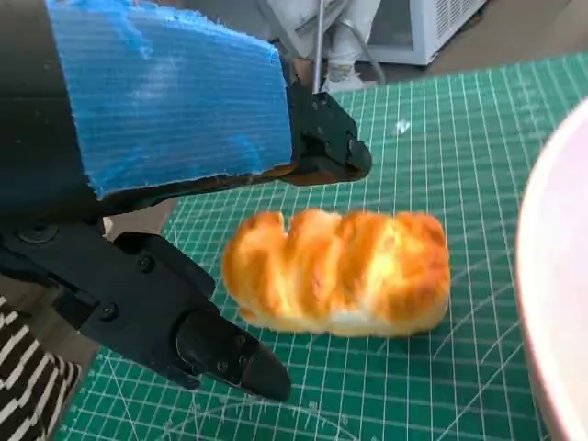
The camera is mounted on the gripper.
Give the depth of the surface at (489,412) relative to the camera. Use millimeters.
about 144 millimeters
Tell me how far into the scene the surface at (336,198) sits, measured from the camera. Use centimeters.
about 24.5 centimeters
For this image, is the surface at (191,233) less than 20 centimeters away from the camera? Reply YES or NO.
NO
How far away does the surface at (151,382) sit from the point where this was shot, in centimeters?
about 20.1 centimeters
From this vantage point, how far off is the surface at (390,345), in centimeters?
about 17.2 centimeters
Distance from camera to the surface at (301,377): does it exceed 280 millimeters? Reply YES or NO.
NO
